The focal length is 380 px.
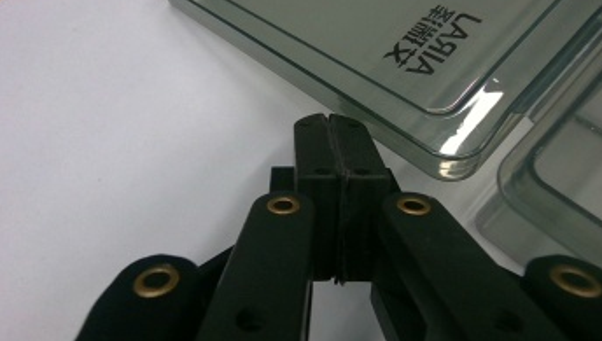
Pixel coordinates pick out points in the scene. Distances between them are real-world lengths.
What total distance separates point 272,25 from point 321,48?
21 millimetres

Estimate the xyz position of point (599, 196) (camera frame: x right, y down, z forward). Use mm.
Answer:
(81, 7, 102)

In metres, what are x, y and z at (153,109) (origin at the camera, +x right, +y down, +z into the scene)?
(-0.052, -0.022, 0.134)

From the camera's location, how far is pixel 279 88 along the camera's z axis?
0.427 ft

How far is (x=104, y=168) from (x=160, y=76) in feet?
0.128

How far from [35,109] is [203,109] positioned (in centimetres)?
6.7

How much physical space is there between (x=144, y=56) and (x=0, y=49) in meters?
0.066

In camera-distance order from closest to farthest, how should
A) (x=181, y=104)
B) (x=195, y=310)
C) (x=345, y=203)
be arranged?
(x=195, y=310) < (x=345, y=203) < (x=181, y=104)

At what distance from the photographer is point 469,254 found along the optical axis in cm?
6.4

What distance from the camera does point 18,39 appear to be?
0.156m

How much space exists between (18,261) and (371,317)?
0.109m

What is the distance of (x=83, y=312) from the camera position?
11.0 cm

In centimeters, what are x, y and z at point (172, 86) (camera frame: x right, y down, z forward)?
(-4.6, -3.0, 13.6)

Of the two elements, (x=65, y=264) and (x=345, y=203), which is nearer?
(x=345, y=203)

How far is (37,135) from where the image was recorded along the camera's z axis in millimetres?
136

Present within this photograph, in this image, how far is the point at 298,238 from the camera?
6.9 cm

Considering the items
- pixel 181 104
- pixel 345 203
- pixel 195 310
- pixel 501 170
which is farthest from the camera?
pixel 181 104

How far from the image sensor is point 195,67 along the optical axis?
138 millimetres

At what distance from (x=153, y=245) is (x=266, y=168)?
41 millimetres

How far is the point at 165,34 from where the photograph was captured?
0.481ft

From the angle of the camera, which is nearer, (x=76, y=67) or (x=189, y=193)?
(x=189, y=193)

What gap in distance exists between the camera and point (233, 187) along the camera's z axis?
0.388 feet
